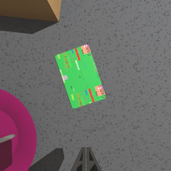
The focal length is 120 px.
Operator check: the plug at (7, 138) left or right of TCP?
Pretty sure it's left.
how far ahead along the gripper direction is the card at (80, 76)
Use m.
It's 0.073 metres.
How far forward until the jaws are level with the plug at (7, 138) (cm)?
Estimated 4.9 centimetres.
